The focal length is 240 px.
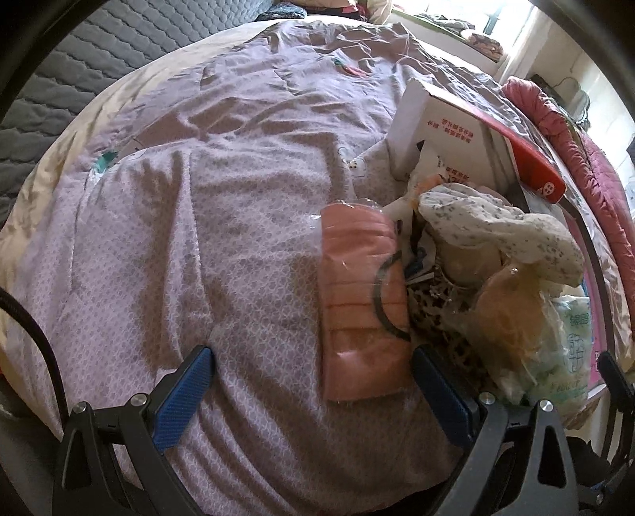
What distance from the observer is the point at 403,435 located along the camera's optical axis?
100 millimetres

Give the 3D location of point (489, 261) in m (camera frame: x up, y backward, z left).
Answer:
(0.008, -0.098, -0.086)

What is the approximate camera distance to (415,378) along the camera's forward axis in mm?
99

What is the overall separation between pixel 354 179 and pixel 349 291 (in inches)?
3.68

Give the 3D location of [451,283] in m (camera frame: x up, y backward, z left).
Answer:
(-0.003, -0.120, -0.076)

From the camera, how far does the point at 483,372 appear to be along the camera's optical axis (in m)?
0.095

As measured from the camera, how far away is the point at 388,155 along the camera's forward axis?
7.43 inches

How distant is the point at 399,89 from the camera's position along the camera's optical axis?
282 mm

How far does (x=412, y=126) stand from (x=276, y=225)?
129mm

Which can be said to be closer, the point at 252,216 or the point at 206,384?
the point at 206,384

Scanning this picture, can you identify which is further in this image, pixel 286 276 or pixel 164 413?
pixel 286 276

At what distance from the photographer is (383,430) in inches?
3.92

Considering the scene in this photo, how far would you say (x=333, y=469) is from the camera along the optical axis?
0.300 feet

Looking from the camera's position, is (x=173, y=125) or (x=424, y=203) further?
(x=173, y=125)

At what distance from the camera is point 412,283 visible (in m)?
0.130

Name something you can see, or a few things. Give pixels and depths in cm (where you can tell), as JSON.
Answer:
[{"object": "pink wrapped packet", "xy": [357, 301], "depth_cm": 10.5}, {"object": "lilac bedspread", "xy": [198, 237], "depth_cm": 12.5}, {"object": "speckled white cloth", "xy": [495, 222], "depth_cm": 7.2}, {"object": "grey padded headboard", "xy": [79, 59]}]

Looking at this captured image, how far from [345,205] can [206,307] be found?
0.285ft

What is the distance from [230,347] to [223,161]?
12.4 centimetres
